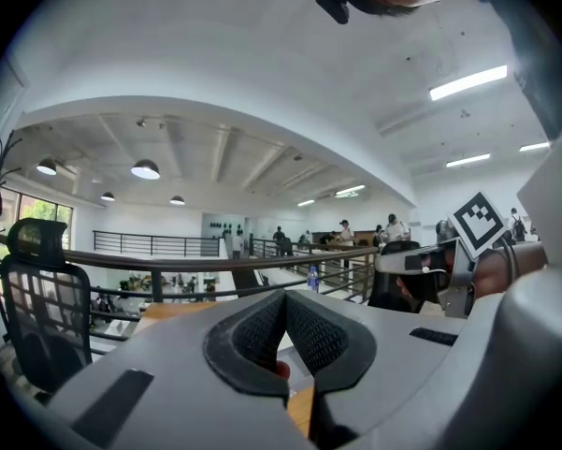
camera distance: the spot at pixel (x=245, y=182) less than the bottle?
No

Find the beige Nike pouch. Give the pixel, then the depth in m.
Not in the image

